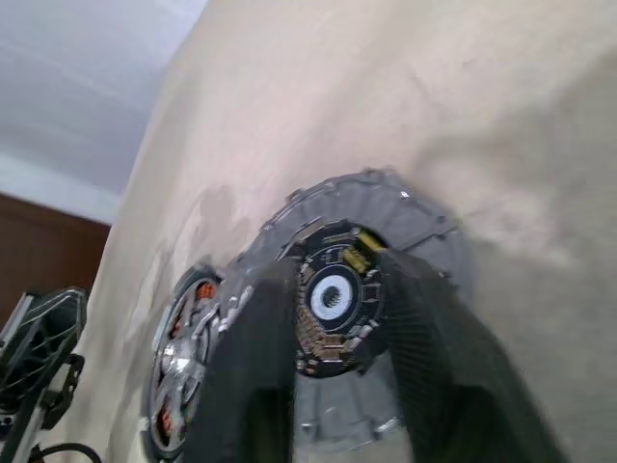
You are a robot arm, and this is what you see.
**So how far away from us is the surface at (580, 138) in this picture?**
9.4 cm

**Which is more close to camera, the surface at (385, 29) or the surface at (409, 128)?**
The surface at (409, 128)

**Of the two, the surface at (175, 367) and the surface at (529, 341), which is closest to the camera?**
The surface at (529, 341)

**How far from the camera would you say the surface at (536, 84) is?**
10.7 cm

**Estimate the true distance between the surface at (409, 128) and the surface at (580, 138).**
5.9 cm

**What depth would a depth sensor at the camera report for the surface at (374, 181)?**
12.2 cm

